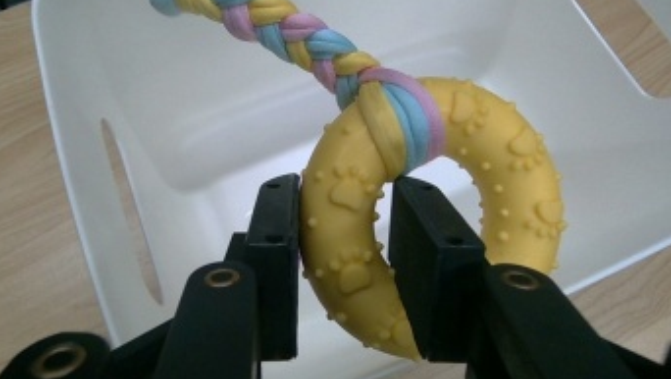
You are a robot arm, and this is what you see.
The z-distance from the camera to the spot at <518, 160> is 9 cm.
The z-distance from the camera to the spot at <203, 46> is 23 cm.
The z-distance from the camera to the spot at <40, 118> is 28 cm.
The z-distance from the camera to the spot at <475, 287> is 8 cm.
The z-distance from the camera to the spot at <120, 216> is 15 cm.
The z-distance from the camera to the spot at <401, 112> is 9 cm.
